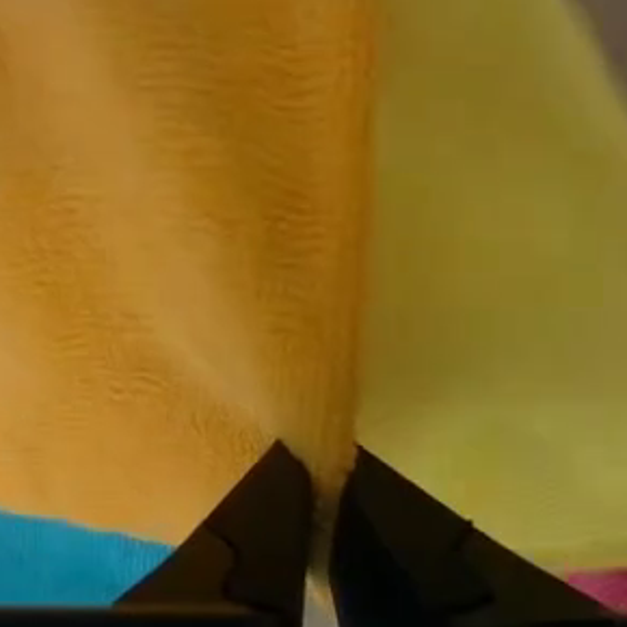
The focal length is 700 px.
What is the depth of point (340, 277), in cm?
10.6
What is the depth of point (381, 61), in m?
0.148
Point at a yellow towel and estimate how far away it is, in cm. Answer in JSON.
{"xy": [571, 405], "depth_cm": 14.1}
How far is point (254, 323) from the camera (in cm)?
11.6
